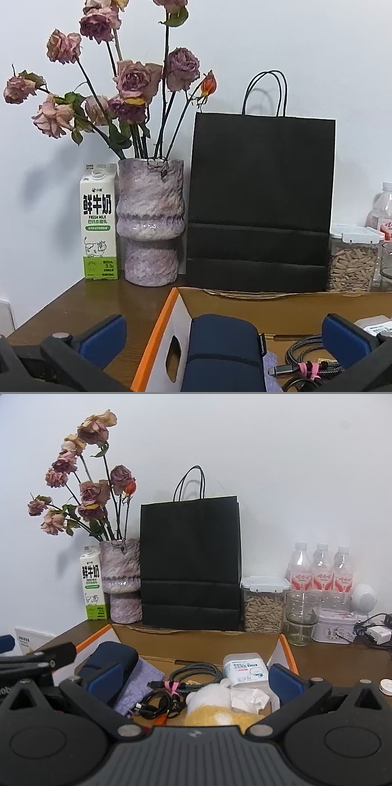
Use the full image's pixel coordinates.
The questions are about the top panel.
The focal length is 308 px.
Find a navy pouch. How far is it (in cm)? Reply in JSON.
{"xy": [223, 360], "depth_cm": 25.0}
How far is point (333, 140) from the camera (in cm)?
48.8
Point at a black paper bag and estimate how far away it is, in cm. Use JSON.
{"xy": [260, 204], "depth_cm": 53.1}
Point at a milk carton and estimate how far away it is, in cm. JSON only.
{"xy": [99, 224], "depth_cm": 56.9}
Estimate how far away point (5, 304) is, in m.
0.741
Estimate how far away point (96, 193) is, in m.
0.557
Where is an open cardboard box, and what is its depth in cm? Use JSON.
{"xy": [156, 343], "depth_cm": 26.0}
